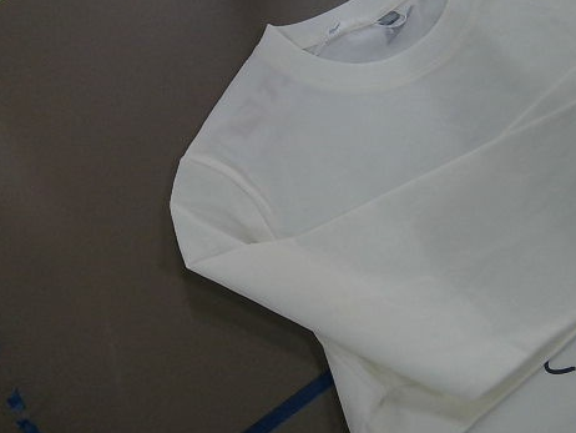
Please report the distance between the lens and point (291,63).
I'd say 46.0 centimetres.

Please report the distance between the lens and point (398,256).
I'd say 41.5 centimetres.

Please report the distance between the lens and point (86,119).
I'd say 44.3 centimetres.

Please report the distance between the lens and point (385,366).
I'd say 38.6 centimetres.

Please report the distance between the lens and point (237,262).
I'd say 40.4 centimetres.

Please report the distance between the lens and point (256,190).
I'd say 42.8 centimetres.

